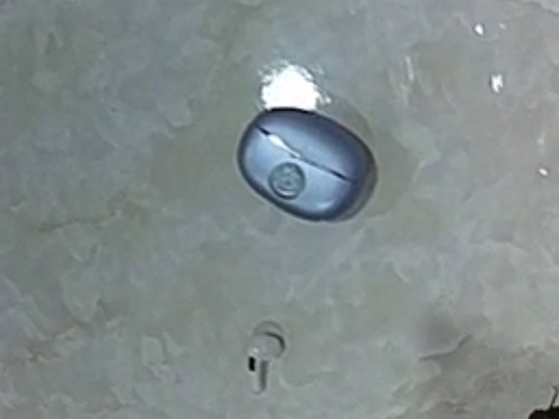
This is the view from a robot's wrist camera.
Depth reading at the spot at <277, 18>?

14.6 in

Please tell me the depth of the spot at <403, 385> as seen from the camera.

14.6 in

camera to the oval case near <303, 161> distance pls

13.6 in

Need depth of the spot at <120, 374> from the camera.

15.9 in

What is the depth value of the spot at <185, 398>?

15.6 in

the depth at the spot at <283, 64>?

14.6 in

